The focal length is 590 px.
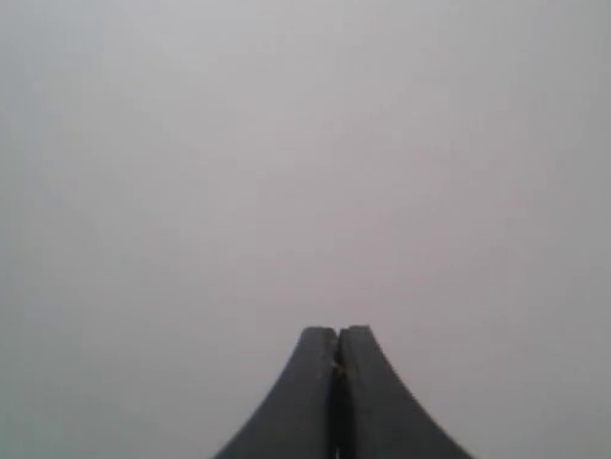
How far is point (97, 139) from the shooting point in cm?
37.1

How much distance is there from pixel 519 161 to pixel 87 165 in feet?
0.862

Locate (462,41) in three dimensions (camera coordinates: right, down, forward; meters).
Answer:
(0.095, -0.114, 0.354)

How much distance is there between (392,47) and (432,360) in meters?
0.190

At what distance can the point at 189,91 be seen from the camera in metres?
0.366

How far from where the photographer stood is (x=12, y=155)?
14.78 inches

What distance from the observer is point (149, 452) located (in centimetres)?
37.2

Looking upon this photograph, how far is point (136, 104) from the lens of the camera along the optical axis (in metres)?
0.369

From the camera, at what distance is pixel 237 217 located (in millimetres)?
365

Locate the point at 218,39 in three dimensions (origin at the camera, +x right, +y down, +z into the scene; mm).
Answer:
(-53, -116, 364)

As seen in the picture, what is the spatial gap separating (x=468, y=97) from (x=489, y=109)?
0.047ft

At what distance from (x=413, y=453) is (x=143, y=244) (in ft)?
1.041

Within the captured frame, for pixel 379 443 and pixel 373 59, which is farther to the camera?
pixel 373 59

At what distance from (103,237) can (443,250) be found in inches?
8.15

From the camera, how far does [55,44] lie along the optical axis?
0.372 meters

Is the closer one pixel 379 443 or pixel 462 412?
pixel 379 443

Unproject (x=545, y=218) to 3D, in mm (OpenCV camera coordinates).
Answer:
(144, -7, 354)

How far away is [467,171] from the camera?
0.355 metres

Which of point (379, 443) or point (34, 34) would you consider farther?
point (34, 34)

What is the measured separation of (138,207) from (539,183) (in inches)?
9.57

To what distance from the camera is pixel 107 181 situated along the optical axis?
0.371m
